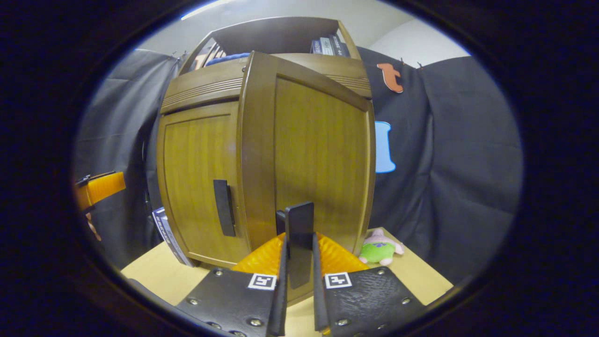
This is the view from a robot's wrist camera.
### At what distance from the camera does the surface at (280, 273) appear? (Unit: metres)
0.075 m

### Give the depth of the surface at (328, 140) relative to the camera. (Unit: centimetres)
22.3 cm

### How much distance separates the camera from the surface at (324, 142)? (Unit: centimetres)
21.7 cm

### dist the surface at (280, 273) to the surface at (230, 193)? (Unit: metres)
0.260 m

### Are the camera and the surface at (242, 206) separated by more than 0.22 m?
No

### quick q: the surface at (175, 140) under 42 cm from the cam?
Yes

